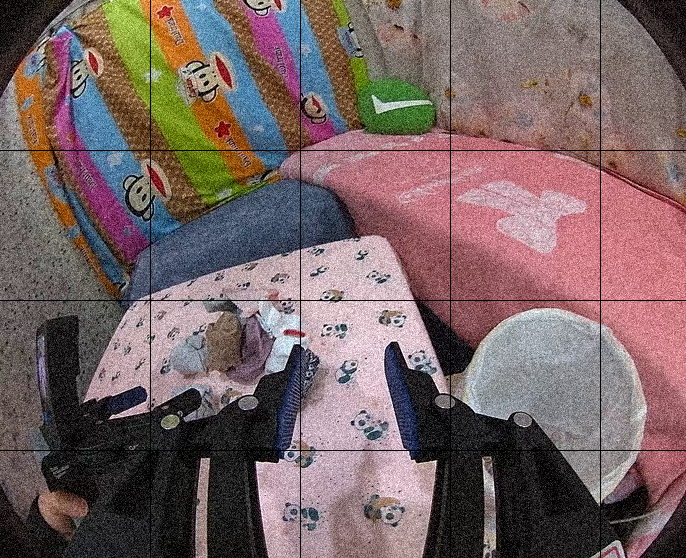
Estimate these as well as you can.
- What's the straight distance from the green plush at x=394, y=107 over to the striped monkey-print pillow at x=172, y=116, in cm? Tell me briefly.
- Best guess: 90.3 centimeters.
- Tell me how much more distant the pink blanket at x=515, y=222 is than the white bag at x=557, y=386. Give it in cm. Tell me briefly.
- Approximately 7.1 centimeters.
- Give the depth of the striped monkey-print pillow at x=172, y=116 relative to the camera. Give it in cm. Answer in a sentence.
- I'd say 62.2 centimeters.
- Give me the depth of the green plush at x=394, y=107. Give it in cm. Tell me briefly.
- Approximately 95.9 centimeters.
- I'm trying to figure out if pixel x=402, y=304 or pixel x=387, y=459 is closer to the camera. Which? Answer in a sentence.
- It's pixel x=387, y=459.
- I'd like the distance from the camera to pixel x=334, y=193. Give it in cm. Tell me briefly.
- Maybe 77.3 centimeters.
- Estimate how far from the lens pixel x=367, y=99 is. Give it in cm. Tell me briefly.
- Somewhere near 98.4 centimeters.
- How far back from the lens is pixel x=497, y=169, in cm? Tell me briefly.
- Estimated at 54.7 centimeters.
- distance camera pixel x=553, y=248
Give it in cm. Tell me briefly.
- 30.2 centimeters or so.
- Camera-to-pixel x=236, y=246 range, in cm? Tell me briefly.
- 67.6 centimeters, roughly.
